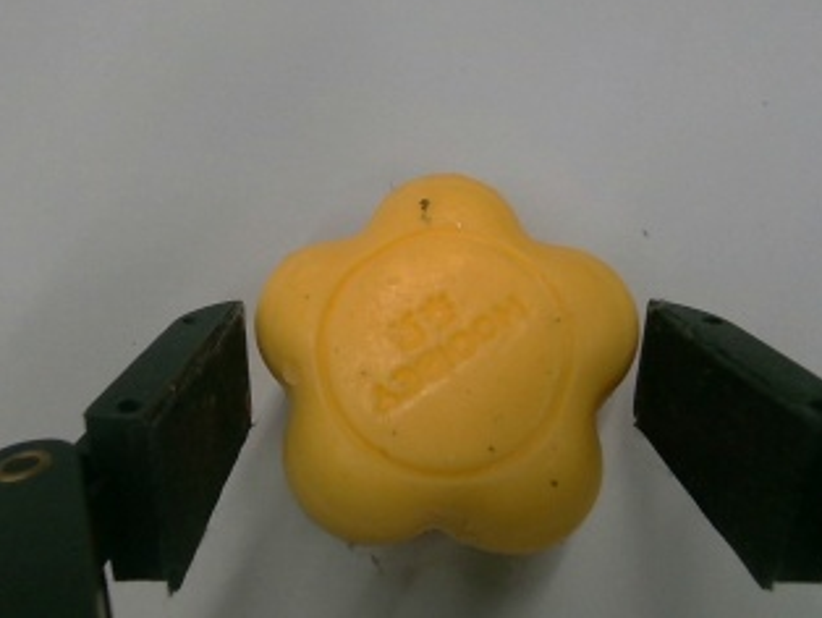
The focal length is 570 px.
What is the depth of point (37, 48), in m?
0.154
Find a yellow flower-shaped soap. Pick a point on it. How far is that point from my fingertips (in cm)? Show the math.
Where the fingertips would meet: pixel (430, 341), depth ≈ 11.4 cm
Yellow flower-shaped soap: pixel (446, 328), depth ≈ 8.8 cm
Forward = object depth - fingertip depth = 8.8 - 11.4 = -2.6 cm
Right of the fingertips ≈ 0.0 cm
Down from the fingertips ≈ -0.4 cm
Distance = √(forward² + right² + down²) = √((-2.6)² + 0.0² + (-0.4)²) = 2.6 cm
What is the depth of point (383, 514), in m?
0.085
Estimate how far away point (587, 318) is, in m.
0.089
